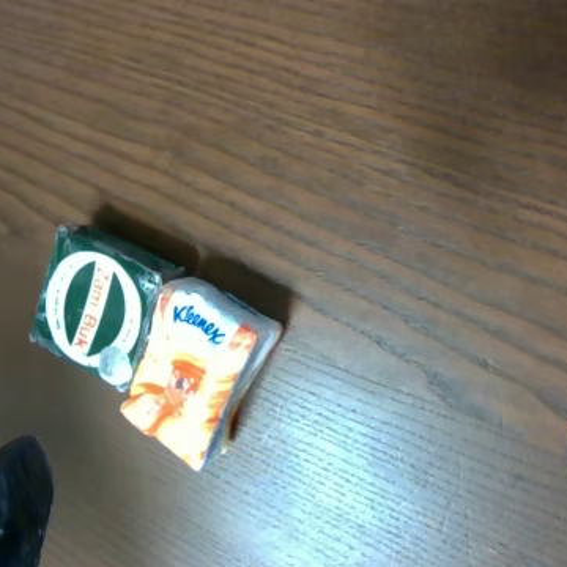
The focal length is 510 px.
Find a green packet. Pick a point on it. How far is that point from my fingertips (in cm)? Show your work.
Where the fingertips would meet: pixel (295, 468), depth ≈ 9.5 cm
Green packet: pixel (106, 276), depth ≈ 23.7 cm
Forward = object depth - fingertip depth = 23.7 - 9.5 = 14.2 cm
Right of the fingertips ≈ -8.8 cm
Down from the fingertips ≈ -3.7 cm
Distance = √(forward² + right² + down²) = √(14.2² + (-8.8)² + (-3.7)²) = 17.1 cm
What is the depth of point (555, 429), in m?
0.204
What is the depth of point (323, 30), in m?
0.220
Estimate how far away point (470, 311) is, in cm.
21.0
